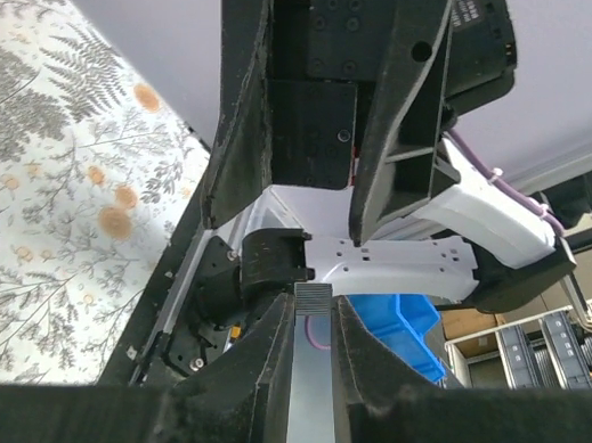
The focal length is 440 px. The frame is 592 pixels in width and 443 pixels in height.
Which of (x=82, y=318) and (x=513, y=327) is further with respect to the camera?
(x=513, y=327)

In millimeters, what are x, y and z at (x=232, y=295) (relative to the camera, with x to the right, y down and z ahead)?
(-71, 83, 498)

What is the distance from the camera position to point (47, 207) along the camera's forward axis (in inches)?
16.92

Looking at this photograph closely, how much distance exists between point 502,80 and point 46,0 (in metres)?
0.528

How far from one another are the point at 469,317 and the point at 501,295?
13.883ft

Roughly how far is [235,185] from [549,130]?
0.686 metres

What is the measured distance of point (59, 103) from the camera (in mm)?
496

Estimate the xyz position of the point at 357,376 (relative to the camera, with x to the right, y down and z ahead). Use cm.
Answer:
(1.1, 2.8, 7.7)

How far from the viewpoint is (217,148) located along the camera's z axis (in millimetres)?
157

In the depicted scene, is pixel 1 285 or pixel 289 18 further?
pixel 1 285

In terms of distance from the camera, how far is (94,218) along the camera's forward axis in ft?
1.537

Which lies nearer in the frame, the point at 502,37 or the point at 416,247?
the point at 502,37

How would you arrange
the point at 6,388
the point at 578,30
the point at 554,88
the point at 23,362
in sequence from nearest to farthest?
the point at 6,388
the point at 23,362
the point at 578,30
the point at 554,88

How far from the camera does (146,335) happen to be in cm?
47.4

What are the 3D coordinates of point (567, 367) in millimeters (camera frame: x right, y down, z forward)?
(2310, 1241, 3563)

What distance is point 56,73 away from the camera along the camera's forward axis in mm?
509

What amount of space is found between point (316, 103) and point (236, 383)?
0.154 metres

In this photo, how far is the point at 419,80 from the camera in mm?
161

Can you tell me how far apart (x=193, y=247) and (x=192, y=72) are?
287 mm

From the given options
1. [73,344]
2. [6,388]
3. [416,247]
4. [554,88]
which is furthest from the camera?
[554,88]

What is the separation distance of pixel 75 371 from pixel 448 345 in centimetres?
436.0

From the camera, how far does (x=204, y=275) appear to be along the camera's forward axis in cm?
55.2

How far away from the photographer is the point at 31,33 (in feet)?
1.654
